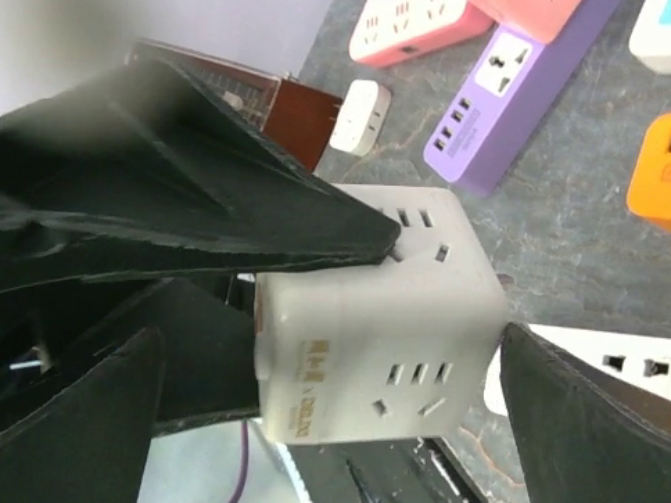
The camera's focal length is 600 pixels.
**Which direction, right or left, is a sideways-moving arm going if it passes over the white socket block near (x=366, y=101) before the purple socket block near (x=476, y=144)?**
Right

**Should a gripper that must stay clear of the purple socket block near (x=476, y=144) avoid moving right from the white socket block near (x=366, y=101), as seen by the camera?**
Yes

